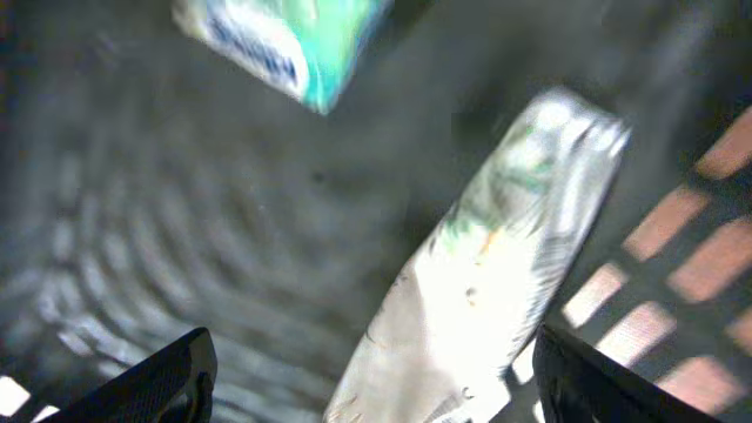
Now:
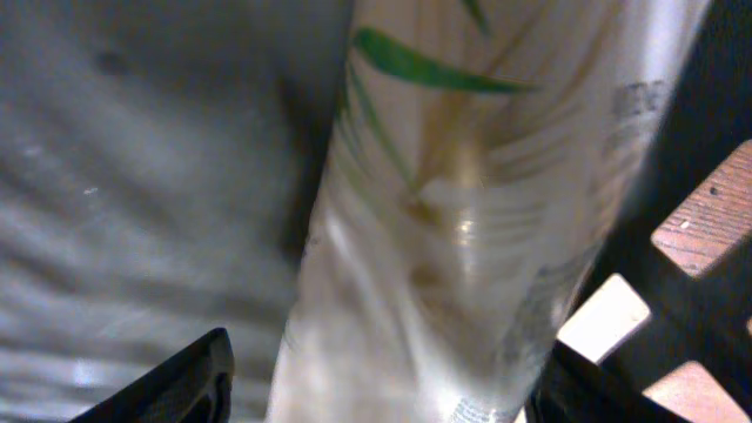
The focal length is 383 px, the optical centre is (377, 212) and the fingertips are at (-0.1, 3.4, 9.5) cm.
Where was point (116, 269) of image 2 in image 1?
[267, 278]
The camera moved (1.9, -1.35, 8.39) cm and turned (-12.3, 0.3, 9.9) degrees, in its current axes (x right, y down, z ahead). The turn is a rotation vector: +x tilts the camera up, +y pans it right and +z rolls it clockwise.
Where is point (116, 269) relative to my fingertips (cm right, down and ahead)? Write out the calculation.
In image 1: (267, 278)
Lens distortion: small
Without the rotation = (267, 278) rotated by (12.3, -0.3, -9.9) degrees = (273, 213)
Parallax in x = 273 - 116 = 157 px
Pixels from centre = 273 - 377 = -104 px
Depth = (focal length × move right - pixels from centre × move ahead) / parallax = (383 × 1.9 - (-104) × 8.39) / 157 = (727.7 - (-872.56)) / 157 = 1600.26 / 157 = 10.2 cm
Right of the camera = (x - centre x) × depth / focal length = (116 - 377) × 10.2 / 383 = -7.0 cm
Down from the camera = (y - centre y) × depth / focal length = (269 - 212) × 10.2 / 383 = 1.5 cm
From the fingertips = (right, down, depth) - fingertips = (-7.0, 1.5, 10.2) - (-0.1, 3.4, 9.5) = (-6.9, -1.9, 0.7) cm
If I closed now, would that point be between the fingertips? no
